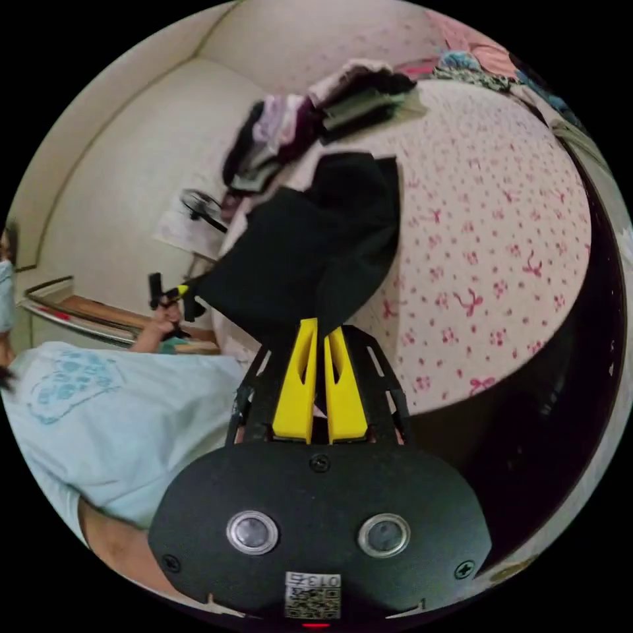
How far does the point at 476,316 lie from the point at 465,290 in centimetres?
2.9

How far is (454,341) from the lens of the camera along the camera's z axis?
0.15 metres

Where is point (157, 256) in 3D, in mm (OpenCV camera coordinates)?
(-1596, -643, 1360)

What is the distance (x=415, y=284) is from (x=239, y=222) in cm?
85.7

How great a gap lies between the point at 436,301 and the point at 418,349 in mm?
55

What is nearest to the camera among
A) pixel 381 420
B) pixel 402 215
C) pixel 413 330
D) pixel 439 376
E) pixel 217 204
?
pixel 381 420

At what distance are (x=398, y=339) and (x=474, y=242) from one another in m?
0.14

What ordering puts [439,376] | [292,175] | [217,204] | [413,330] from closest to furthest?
[439,376]
[413,330]
[292,175]
[217,204]

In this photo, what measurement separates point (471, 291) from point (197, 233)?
2185 millimetres

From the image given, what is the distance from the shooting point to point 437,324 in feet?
0.54

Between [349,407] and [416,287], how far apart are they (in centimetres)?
17.3

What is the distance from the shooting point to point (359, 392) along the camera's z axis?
72mm

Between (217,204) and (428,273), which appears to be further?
(217,204)

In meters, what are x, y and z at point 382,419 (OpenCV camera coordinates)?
(0.025, 0.037, 0.061)

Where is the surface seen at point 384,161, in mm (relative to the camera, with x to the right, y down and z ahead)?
(112, -268, 231)

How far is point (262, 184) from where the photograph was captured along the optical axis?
1.938ft

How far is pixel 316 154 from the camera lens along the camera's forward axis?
0.46m

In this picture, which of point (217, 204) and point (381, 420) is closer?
point (381, 420)

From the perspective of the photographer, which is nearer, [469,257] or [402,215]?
[469,257]

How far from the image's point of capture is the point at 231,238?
0.76 m

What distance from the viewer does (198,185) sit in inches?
53.83

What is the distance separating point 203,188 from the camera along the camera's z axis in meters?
1.41

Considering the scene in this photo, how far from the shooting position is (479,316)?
0.453 ft
